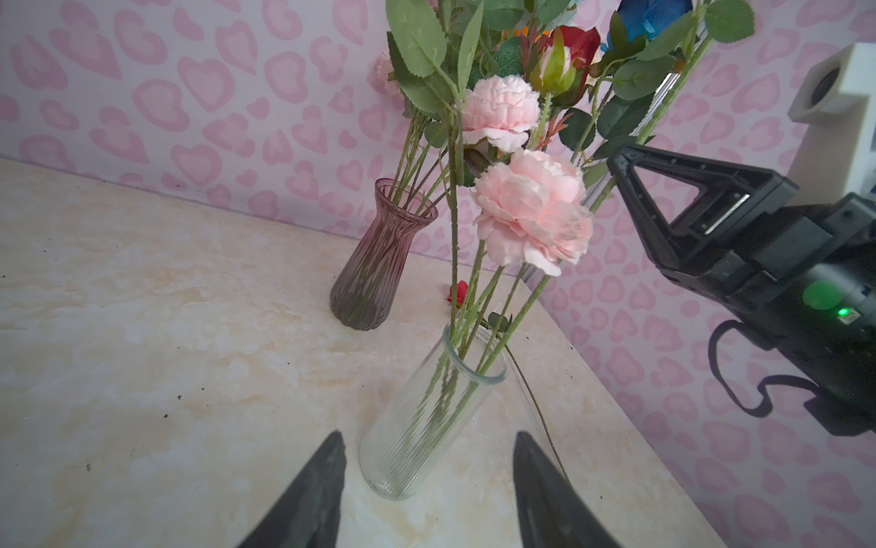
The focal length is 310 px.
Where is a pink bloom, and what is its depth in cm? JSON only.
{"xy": [530, 209], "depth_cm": 16.5}
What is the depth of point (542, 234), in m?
0.169
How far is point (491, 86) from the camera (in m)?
0.212
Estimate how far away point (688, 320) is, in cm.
67.8
